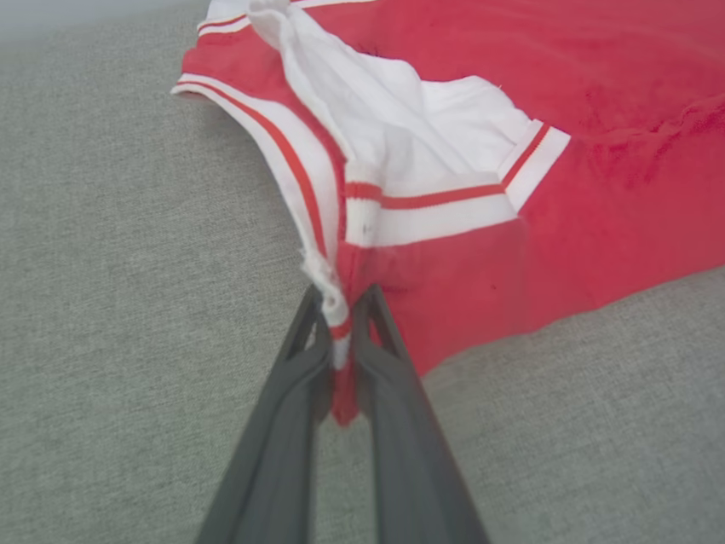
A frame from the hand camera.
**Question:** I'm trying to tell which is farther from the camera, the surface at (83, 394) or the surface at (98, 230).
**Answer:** The surface at (98, 230) is the more distant one.

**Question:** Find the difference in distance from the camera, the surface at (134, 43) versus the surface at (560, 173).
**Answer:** Something like 7.1 cm.

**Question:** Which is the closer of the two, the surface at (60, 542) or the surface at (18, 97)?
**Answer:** That's the surface at (60, 542).

